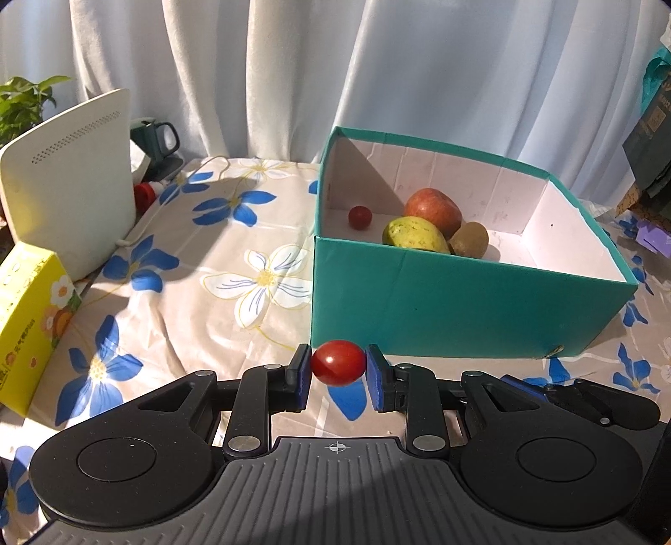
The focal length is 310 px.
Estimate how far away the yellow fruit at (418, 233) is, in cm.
28.9
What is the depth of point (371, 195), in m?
0.368
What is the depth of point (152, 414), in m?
0.064
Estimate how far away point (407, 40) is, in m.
0.329
